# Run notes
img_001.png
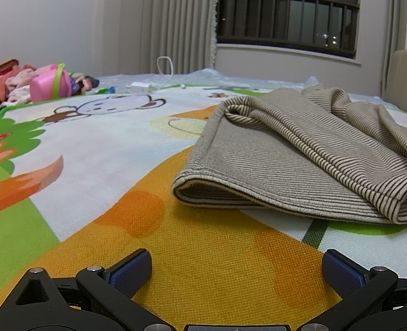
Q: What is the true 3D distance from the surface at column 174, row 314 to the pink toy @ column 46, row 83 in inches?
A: 27.1 inches
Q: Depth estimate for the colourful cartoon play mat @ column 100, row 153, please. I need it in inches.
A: 10.7 inches
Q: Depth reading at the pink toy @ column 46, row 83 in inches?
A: 23.3 inches
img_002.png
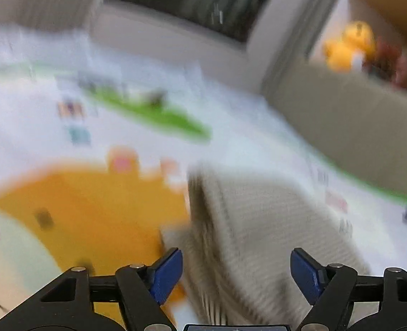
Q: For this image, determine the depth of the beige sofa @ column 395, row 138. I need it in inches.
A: 23.0 inches
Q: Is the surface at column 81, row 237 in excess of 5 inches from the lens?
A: Yes
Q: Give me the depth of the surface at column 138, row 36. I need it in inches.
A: 74.7 inches
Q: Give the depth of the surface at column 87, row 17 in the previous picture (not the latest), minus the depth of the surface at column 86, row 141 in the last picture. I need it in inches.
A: 49.2 inches
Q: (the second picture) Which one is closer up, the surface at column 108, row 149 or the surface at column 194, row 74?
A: The surface at column 108, row 149
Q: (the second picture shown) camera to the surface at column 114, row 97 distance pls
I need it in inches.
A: 20.9 inches
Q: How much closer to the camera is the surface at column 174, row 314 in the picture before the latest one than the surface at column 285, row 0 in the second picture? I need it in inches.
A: 68.1 inches
